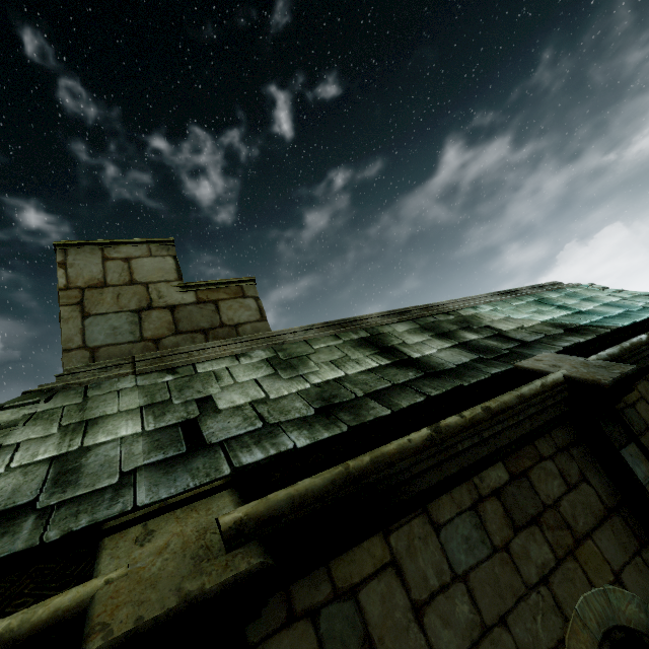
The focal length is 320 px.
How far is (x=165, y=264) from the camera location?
14.1ft

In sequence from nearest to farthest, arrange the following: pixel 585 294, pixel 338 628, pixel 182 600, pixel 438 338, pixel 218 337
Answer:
pixel 182 600 → pixel 338 628 → pixel 218 337 → pixel 438 338 → pixel 585 294

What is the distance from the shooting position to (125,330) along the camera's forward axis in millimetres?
3684

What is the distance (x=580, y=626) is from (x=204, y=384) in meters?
3.30

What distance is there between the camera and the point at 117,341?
3.59 metres

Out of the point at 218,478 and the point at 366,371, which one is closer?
the point at 218,478

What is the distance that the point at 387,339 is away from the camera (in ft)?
13.7

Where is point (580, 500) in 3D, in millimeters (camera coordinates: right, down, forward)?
(2122, 1458, 2689)

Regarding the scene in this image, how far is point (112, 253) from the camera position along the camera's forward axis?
412 cm

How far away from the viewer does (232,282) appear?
4.54 meters

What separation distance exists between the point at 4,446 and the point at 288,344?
250 centimetres

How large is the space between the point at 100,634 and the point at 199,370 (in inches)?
86.9

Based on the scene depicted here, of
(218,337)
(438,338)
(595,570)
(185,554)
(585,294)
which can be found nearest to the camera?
(185,554)

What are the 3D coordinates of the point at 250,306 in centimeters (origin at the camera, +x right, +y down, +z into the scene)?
(-100, -24, 442)

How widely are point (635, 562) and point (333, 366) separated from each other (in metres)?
2.91

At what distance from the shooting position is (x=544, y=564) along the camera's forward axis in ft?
7.53

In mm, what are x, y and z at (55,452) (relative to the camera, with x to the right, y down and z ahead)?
(-1841, 877, 2219)

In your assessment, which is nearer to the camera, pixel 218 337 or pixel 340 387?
pixel 340 387

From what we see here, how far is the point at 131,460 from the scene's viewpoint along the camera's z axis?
2.14 m

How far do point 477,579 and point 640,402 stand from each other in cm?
319

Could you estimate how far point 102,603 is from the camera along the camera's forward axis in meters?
1.34

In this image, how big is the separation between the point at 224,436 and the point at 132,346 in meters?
1.97

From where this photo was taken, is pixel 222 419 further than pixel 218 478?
Yes
